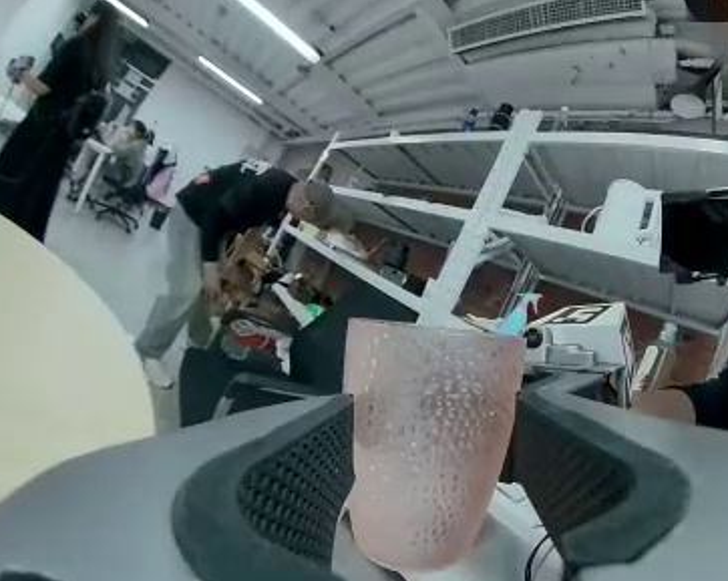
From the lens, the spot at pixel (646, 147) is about 0.67 meters away.
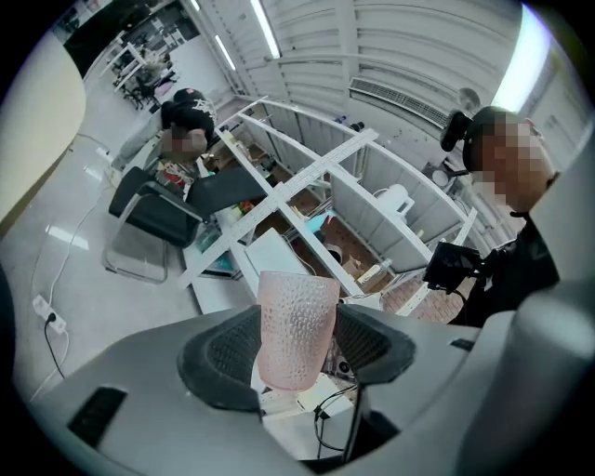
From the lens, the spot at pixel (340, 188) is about 0.98 meters away.
